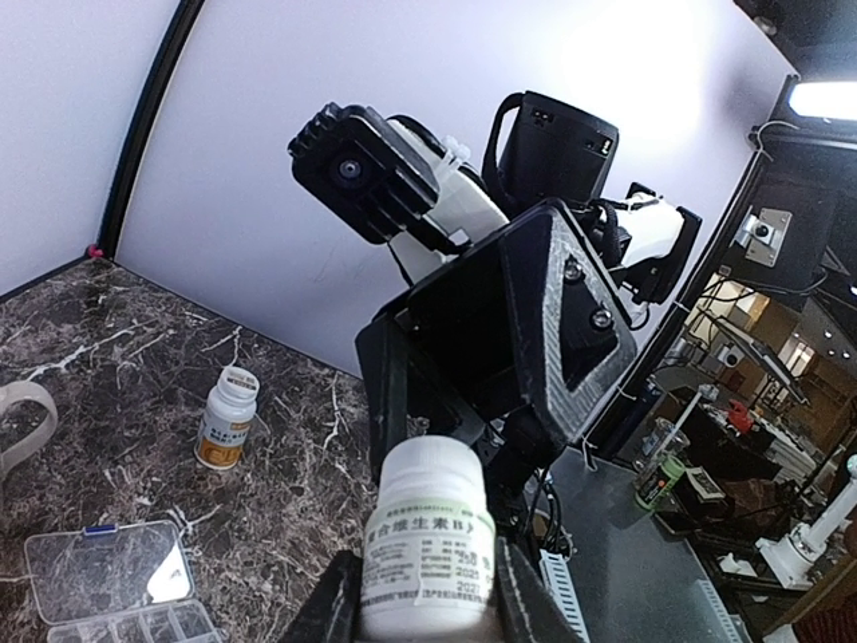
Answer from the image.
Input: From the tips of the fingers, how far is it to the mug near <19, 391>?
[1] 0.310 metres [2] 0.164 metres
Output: [1] 0.310 metres
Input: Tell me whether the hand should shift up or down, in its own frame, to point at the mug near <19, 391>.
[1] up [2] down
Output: [2] down
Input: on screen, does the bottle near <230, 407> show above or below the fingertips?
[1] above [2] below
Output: [1] above
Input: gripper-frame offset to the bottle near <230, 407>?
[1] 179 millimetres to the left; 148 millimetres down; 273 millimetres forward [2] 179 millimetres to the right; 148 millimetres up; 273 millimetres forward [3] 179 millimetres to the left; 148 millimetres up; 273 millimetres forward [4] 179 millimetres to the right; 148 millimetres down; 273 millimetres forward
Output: [1] 179 millimetres to the left; 148 millimetres down; 273 millimetres forward
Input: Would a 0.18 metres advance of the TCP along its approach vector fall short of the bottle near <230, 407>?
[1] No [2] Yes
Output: [2] Yes
